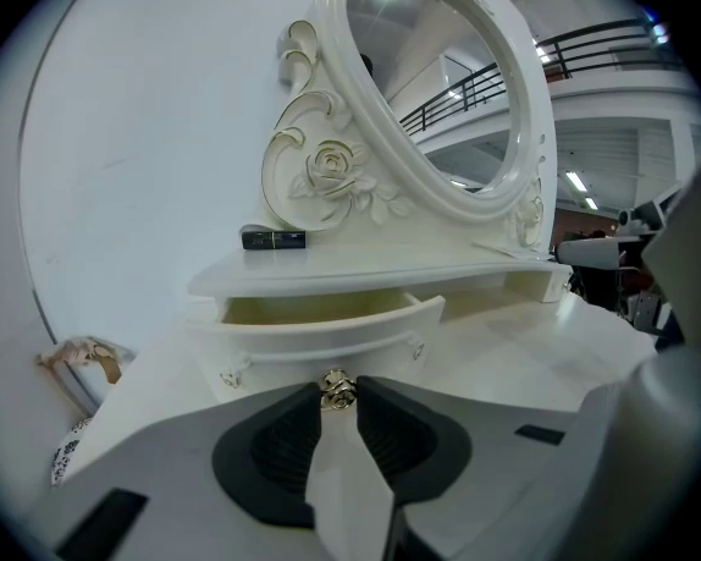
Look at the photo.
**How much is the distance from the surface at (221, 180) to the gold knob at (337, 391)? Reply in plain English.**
The vector from the surface at (221, 180) to the gold knob at (337, 391) has a length of 259 millimeters.

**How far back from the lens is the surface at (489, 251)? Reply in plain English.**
In camera coordinates, the surface at (489, 251) has a depth of 284 millimeters.

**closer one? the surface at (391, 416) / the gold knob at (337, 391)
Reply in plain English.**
In the comparison between the surface at (391, 416) and the gold knob at (337, 391), the closer to the camera is the surface at (391, 416).

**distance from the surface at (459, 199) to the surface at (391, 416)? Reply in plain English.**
Between the surface at (459, 199) and the surface at (391, 416), the distance is 314 millimeters.

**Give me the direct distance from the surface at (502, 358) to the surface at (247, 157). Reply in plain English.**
The vector from the surface at (502, 358) to the surface at (247, 157) has a length of 389 millimeters.

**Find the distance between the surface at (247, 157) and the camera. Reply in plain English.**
Seen from the camera, the surface at (247, 157) lies at a depth of 181 millimeters.

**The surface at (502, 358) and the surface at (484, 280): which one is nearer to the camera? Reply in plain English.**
Weighing the surface at (502, 358) against the surface at (484, 280) for camera distance, the nearer is the surface at (502, 358).

